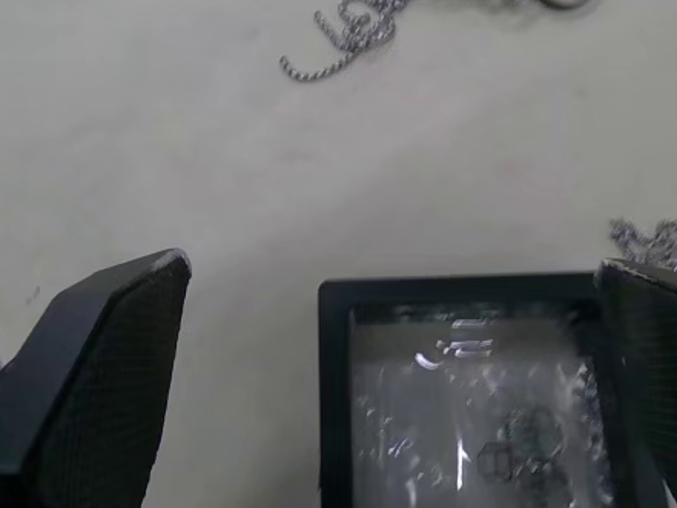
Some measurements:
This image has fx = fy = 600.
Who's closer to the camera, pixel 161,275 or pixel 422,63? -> pixel 161,275
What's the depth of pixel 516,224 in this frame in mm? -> 153
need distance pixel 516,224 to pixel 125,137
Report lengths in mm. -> 111
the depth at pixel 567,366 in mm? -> 136
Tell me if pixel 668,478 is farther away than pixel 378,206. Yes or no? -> No
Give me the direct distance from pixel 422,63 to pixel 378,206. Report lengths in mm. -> 47
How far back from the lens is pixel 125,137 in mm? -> 170
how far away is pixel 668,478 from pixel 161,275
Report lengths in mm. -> 77
